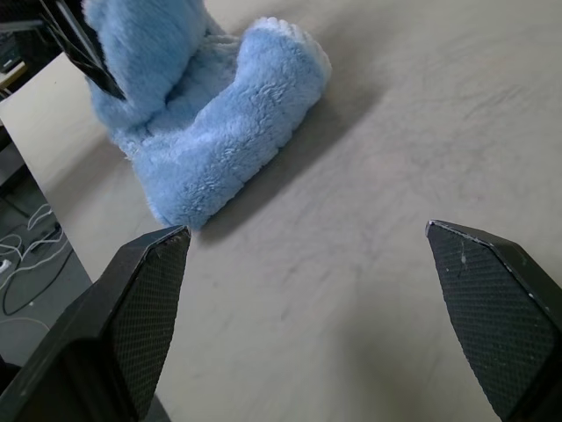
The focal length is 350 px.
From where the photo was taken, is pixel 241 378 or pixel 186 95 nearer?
pixel 241 378

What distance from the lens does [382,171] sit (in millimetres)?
146

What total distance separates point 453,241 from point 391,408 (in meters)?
0.050

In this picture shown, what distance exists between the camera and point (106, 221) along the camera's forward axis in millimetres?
216

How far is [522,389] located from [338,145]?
119 millimetres

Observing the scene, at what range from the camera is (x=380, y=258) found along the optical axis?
0.404 ft

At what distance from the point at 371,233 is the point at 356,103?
0.074m

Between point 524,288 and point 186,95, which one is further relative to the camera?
point 186,95

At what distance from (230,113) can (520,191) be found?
0.404 feet

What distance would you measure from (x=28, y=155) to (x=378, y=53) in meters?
0.360

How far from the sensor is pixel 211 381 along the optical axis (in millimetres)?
126

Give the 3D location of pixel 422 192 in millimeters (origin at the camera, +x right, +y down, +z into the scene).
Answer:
(56, -7, 132)

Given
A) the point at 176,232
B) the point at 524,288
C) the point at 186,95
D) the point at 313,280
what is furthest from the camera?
the point at 186,95

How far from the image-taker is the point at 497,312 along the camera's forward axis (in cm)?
7.0

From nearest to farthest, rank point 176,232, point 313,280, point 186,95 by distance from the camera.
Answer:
point 176,232 < point 313,280 < point 186,95

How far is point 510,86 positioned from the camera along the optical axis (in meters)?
0.141

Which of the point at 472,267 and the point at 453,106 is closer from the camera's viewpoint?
the point at 472,267

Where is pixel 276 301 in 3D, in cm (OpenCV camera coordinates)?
(0.0, 3.5, 13.2)

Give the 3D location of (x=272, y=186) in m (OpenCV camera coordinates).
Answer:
(-0.002, -0.011, 0.166)

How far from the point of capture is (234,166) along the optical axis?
0.553ft

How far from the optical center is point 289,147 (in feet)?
0.578

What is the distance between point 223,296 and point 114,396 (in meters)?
0.085

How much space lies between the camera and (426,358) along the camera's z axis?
99 mm
